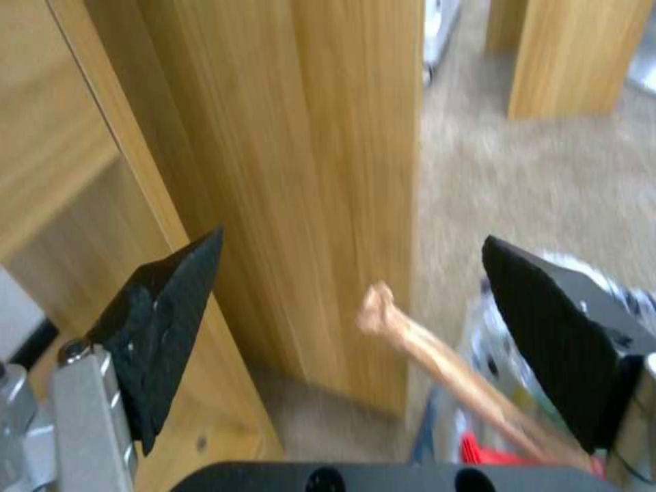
If I'm looking through this camera, how far away is the point at (103,152), in m? -> About 0.234 m.
distance from camera to the point at (331,99), in m? -> About 0.276 m.
Tell me the distance from the viewpoint to the point at (645,193). In m, please. -> About 0.690 m.
Which of the point at (462,39) and the point at (522,204) is the camera farther from? -> The point at (462,39).
What's the depth to the point at (342,127), in m? -> About 0.287 m.
What's the distance from my viewpoint to the point at (93,107), in m? -> About 0.225 m.
Kindly provide the distance between the point at (93,107) and the point at (462,39). In m, please. -> About 1.347 m.
